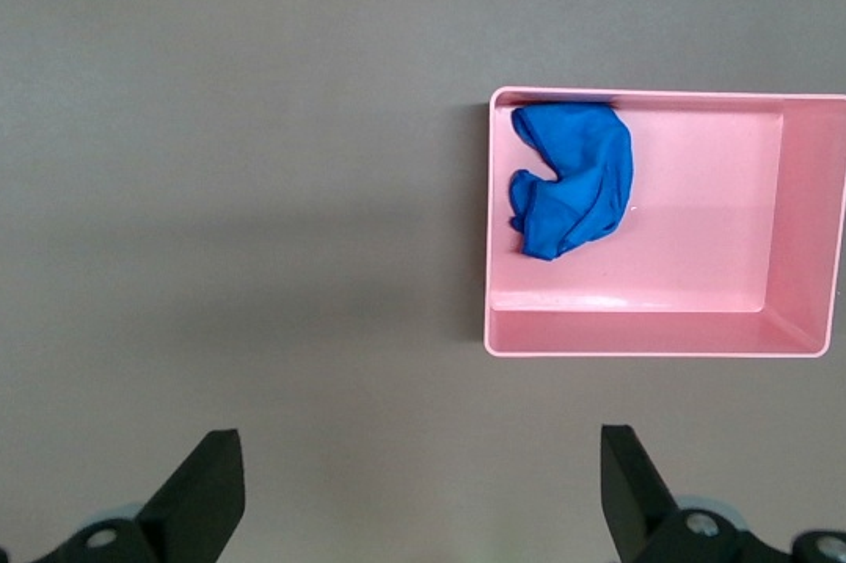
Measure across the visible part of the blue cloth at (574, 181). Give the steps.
Actual size ≈ 12.0 cm
Edge pixels: (510, 181), (631, 181)
Apparent size = 631 - 510 = 121 px
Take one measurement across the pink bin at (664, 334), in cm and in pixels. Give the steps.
Actual size ≈ 33.0 cm
Edge pixels: (489, 221), (842, 230)
Apparent size = √((842 - 489)² + (230 - 221)²) = 353 px
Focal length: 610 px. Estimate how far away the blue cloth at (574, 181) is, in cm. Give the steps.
Distance from the camera = focal length · actual size / apparent size = 610 · 12.0 / 121 = 60.5 cm
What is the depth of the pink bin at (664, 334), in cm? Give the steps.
Distance from the camera = focal length · actual size / apparent size = 610 · 33.0 / 353 = 57.0 cm
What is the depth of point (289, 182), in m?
0.626
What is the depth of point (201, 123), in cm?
61.4
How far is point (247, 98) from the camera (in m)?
0.611
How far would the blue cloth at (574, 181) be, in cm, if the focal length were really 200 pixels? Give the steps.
Distance from the camera = focal length · actual size / apparent size = 200 · 12.0 / 121 = 19.8 cm
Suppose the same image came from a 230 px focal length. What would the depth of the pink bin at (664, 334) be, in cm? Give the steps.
Distance from the camera = focal length · actual size / apparent size = 230 · 33.0 / 353 = 21.5 cm
